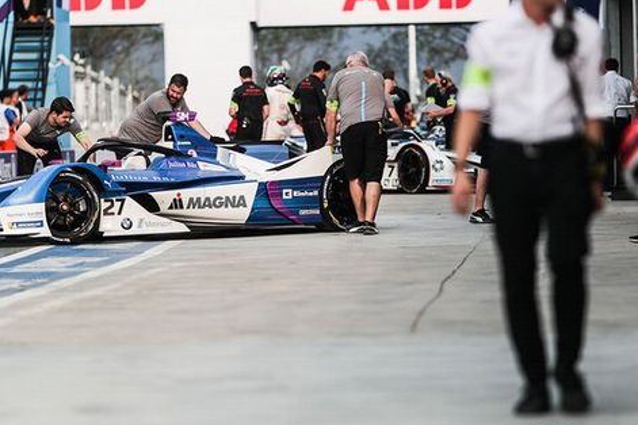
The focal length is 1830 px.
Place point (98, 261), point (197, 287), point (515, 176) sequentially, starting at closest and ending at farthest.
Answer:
point (515, 176) < point (197, 287) < point (98, 261)

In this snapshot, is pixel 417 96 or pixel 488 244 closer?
pixel 488 244

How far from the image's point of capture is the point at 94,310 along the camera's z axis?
32.8ft

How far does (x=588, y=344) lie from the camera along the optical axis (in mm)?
8037

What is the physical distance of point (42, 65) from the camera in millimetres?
37576

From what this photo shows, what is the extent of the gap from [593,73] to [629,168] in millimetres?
403

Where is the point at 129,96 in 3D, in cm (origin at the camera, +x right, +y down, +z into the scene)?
(-604, -369, 5839)

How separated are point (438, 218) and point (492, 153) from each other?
1245 cm

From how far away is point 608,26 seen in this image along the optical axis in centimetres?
3462

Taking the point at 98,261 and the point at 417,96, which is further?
the point at 417,96

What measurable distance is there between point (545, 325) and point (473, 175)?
1674 cm

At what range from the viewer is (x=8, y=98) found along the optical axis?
85.6ft

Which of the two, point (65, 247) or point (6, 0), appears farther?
point (6, 0)

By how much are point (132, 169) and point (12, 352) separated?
7.97m

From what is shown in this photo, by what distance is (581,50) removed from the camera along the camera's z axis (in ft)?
21.3

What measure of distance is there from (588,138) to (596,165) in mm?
101

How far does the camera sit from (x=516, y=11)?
6.55 m

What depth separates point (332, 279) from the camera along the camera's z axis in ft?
38.2

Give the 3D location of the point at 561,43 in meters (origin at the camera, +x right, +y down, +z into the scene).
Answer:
(0.85, -0.59, 6.40)

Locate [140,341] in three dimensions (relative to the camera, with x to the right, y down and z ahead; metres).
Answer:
(-0.83, 0.60, 8.54)

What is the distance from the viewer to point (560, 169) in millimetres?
6395

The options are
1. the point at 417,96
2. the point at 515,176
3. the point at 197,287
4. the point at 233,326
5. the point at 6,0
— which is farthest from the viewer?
the point at 417,96

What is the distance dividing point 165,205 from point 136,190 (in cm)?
31
